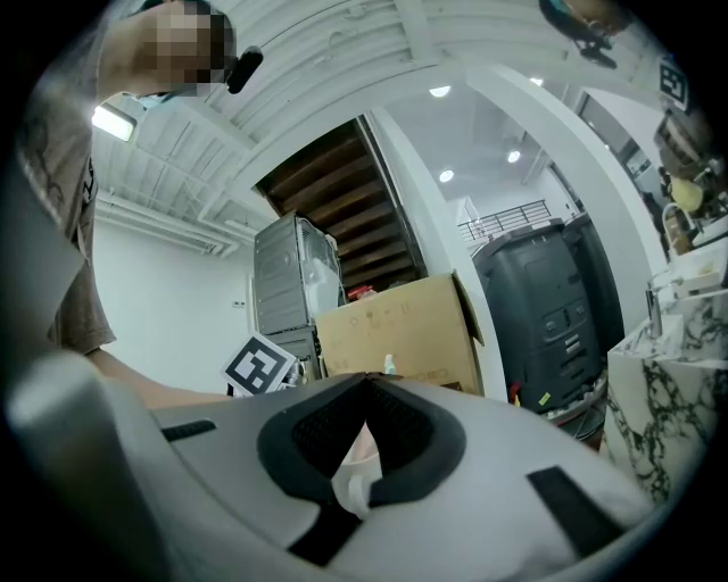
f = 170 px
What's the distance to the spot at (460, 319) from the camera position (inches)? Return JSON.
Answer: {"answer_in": 18.9}
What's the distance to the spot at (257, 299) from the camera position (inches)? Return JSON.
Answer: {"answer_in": 44.0}
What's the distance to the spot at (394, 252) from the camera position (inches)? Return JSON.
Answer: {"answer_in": 83.8}
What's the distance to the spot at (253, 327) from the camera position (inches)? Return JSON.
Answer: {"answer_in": 94.5}
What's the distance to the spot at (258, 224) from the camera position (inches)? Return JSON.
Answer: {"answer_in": 82.2}
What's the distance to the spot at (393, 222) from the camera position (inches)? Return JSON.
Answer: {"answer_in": 76.4}
